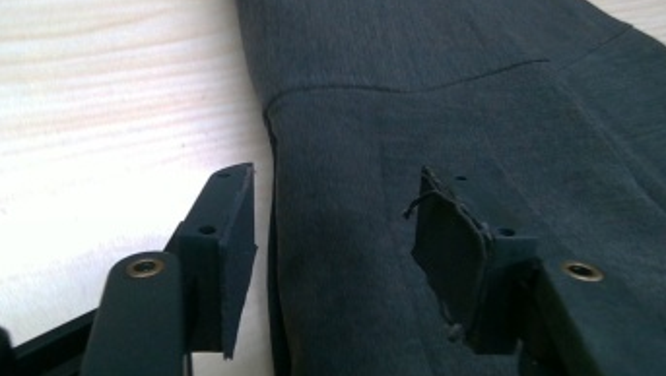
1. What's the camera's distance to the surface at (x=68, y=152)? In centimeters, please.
That's 15.0 cm.
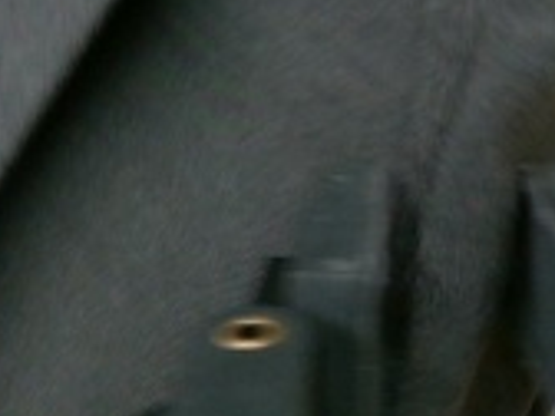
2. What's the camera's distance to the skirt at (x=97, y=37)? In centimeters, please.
That's 12.7 cm.
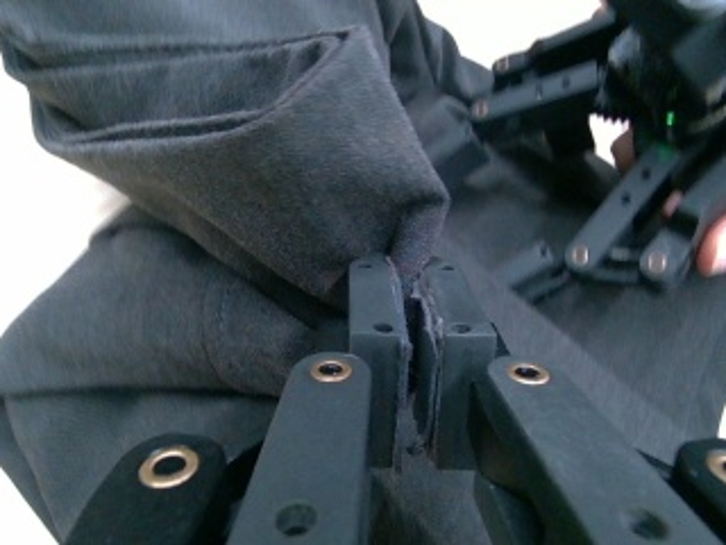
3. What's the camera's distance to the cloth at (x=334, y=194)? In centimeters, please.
That's 10.6 cm.
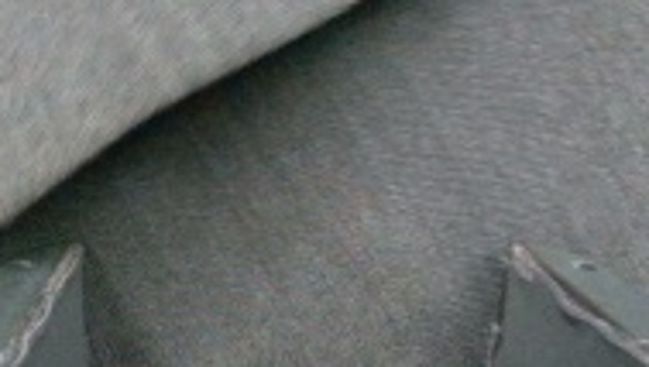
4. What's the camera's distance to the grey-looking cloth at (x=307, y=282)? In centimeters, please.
That's 12.1 cm.
